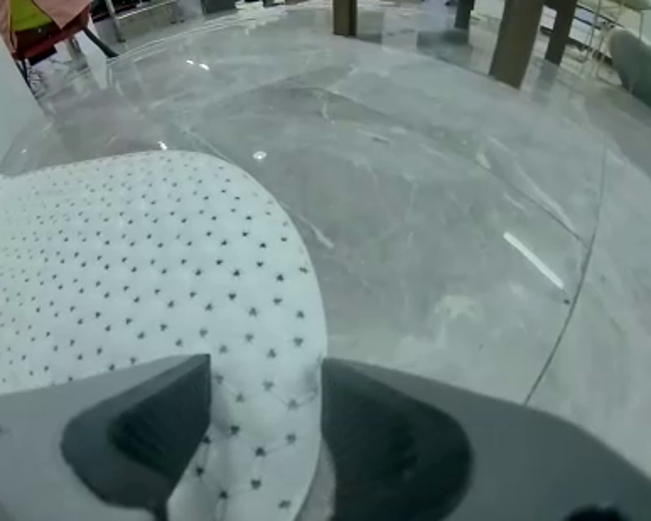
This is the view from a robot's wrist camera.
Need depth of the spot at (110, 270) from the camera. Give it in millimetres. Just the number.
124
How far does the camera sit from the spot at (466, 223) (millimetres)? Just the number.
162
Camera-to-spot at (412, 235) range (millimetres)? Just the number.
155
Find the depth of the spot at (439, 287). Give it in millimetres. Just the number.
136
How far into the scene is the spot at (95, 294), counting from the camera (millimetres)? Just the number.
114
